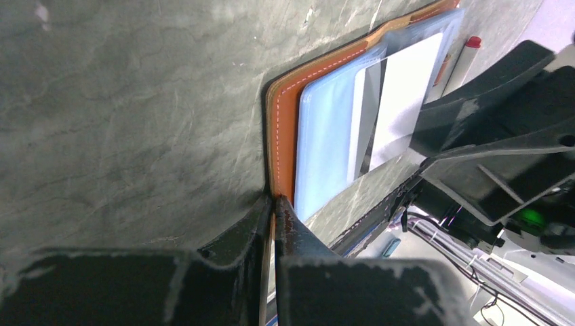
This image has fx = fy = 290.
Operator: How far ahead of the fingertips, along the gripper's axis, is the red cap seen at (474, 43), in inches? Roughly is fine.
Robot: 7 in from the fingertips.
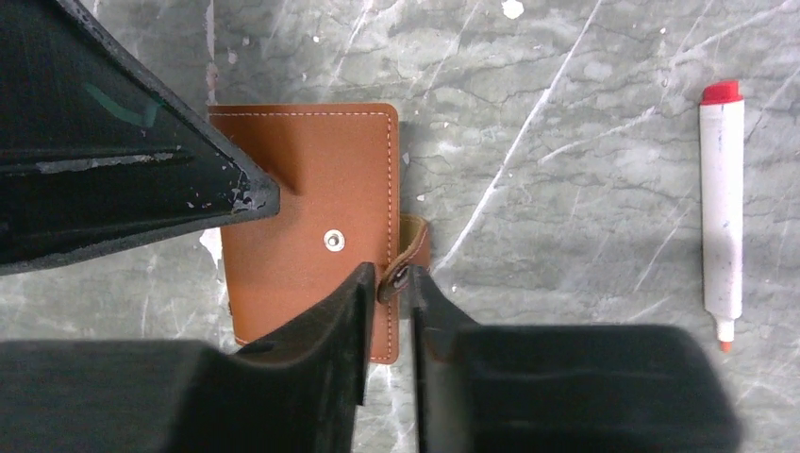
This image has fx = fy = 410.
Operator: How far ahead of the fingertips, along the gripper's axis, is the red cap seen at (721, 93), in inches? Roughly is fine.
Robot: 2 in from the fingertips.
